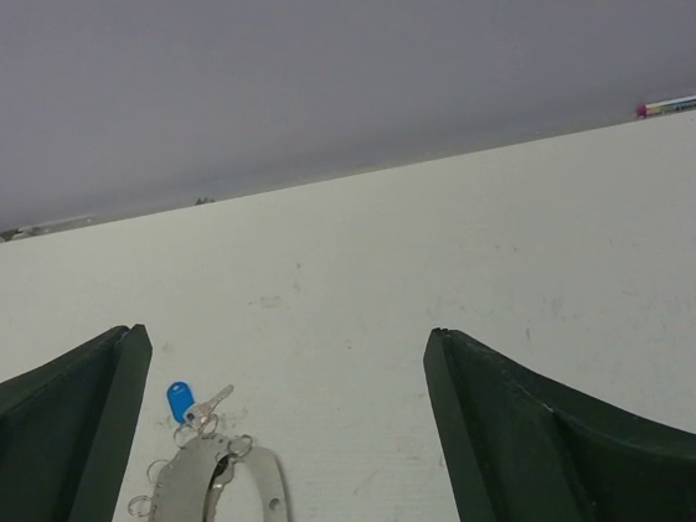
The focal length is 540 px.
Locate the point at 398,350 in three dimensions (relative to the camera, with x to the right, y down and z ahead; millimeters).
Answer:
(44, 78, 478)

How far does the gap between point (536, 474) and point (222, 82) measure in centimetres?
66.6

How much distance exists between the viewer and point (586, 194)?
55.2cm

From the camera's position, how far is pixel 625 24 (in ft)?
1.92

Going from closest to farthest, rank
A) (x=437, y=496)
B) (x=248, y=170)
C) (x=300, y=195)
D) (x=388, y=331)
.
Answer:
(x=437, y=496), (x=388, y=331), (x=300, y=195), (x=248, y=170)

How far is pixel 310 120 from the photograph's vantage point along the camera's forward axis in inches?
27.66

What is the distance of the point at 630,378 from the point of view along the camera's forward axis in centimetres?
40.1

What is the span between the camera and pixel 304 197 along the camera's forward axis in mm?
696

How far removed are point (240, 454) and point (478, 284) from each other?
0.26 m

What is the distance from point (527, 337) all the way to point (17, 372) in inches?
22.42

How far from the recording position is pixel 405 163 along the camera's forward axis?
2.363ft

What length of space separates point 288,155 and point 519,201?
1.056 ft

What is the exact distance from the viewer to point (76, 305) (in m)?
0.67

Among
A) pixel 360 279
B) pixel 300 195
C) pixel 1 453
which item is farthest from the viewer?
pixel 300 195

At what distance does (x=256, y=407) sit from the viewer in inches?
18.70

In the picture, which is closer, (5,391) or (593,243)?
(5,391)

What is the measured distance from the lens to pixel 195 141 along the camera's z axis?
0.74 m

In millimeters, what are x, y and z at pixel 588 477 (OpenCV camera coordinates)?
(31, 29, 73)

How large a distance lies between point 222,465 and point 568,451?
41.1cm

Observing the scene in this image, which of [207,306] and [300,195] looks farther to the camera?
[300,195]

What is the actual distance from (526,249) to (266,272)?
0.27 metres

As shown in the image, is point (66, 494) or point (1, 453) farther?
point (66, 494)

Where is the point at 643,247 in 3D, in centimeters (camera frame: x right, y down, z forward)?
(25.1, -1.1, 48.4)
